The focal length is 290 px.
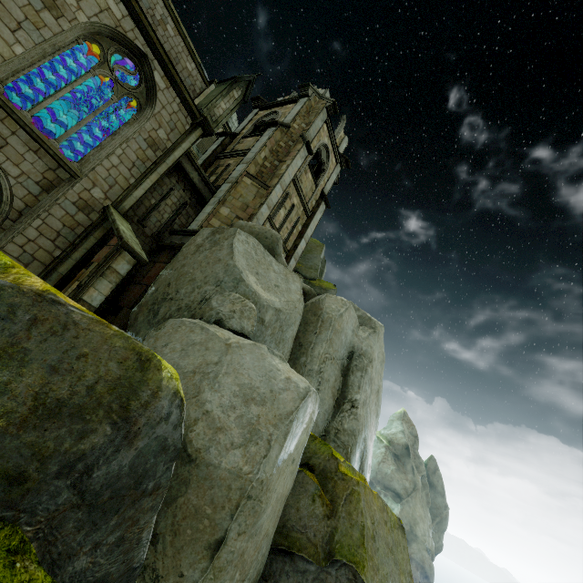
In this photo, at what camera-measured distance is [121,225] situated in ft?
31.2

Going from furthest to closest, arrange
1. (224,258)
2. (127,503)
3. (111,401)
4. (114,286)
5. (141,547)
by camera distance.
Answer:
1. (224,258)
2. (114,286)
3. (141,547)
4. (127,503)
5. (111,401)

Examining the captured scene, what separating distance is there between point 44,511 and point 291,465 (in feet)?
19.1

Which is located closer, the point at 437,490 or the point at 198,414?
the point at 198,414

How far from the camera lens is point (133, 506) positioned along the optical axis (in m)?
2.12

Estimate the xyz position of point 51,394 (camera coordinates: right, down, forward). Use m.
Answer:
(-1.48, 0.64, 1.80)

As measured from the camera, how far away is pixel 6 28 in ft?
27.1

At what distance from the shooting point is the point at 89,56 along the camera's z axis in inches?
524

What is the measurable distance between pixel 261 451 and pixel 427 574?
5570 centimetres

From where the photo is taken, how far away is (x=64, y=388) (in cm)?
184

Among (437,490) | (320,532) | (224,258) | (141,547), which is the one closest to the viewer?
(141,547)

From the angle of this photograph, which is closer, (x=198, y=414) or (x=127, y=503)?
(x=127, y=503)

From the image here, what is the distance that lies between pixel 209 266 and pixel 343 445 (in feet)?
29.3

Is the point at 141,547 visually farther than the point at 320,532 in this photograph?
No

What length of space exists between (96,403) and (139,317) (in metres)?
8.56

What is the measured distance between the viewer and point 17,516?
1514 mm

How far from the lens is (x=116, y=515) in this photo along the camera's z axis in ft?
6.62

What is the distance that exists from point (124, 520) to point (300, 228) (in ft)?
60.1

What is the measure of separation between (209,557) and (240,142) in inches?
804

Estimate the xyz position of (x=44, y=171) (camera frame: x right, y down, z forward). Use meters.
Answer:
(-8.18, -3.96, 9.64)

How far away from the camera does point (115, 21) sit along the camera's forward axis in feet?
34.4

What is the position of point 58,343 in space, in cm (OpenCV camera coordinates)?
(-158, 35, 197)

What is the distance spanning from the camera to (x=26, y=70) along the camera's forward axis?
9000mm
